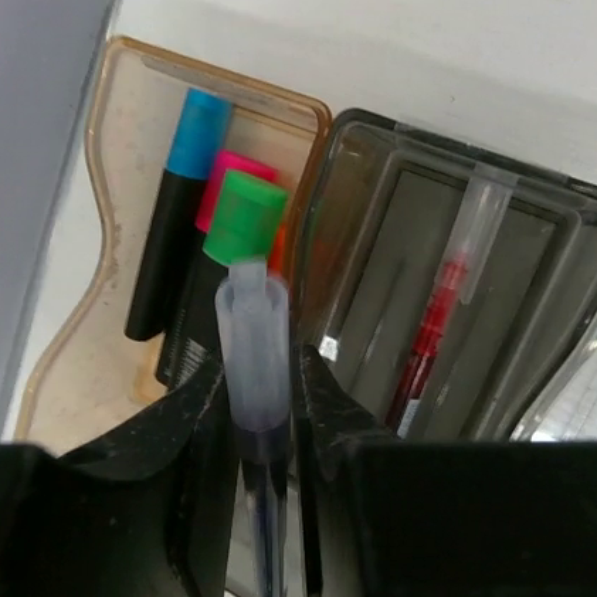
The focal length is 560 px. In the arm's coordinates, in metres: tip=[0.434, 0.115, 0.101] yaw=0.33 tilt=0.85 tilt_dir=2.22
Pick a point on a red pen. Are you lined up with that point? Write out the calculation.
Red pen: pixel (487, 196)
Spot straight below the gripper: (341, 319)
Gap right in the image: about 0.054 m
Gap up in the image: about 0.046 m
Image right, in the arm's axes = (cos(yaw), sin(yaw)) = (cos(0.33), sin(0.33)) = (0.946, 0.324)
Image up, in the arm's axes = (-sin(yaw), cos(yaw)) = (-0.324, 0.946)
Move = gap right * image right + gap up * image up = 0.054 * (0.946, 0.324) + 0.046 * (-0.324, 0.946) = (0.036, 0.061) m
Goal = tip + move = (0.434, 0.115) + (0.036, 0.061) = (0.470, 0.176) m
Length of the move = sqrt(0.036^2 + 0.061^2) = 0.071 m
Lined up (within 0.02 m)? 0.071 >= 0.02, so no
